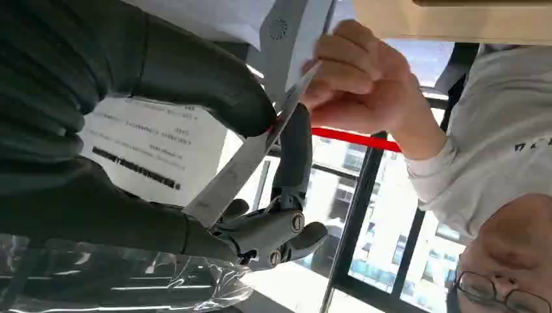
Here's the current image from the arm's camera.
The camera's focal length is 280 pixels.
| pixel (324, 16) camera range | 1.256 metres. |
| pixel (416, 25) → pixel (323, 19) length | 0.920 metres. |
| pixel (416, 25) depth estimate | 0.437 metres. |
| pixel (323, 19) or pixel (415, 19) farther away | Pixel (323, 19). |
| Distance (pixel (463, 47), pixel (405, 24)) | 0.337 metres. |
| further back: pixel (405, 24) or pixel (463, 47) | Pixel (463, 47). |
